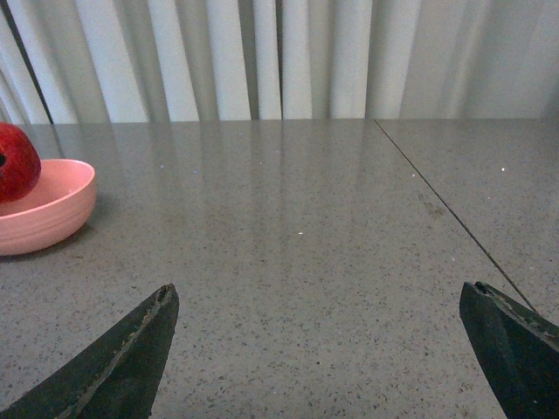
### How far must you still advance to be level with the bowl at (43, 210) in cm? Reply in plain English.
It's 17.2 centimetres.

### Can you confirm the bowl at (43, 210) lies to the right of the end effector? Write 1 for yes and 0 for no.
0

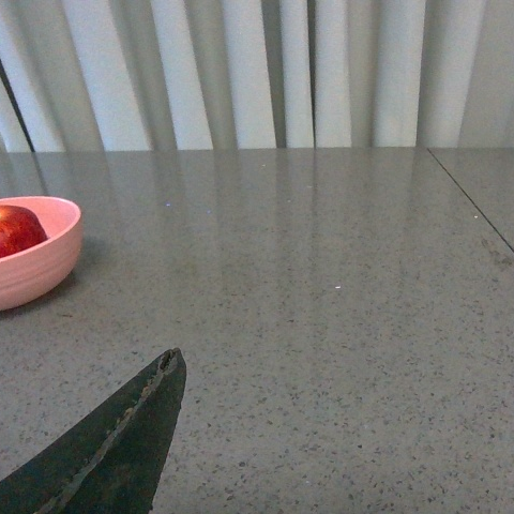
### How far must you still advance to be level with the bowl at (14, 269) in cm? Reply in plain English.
It's 16.9 centimetres.

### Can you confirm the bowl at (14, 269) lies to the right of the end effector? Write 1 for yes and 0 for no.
0

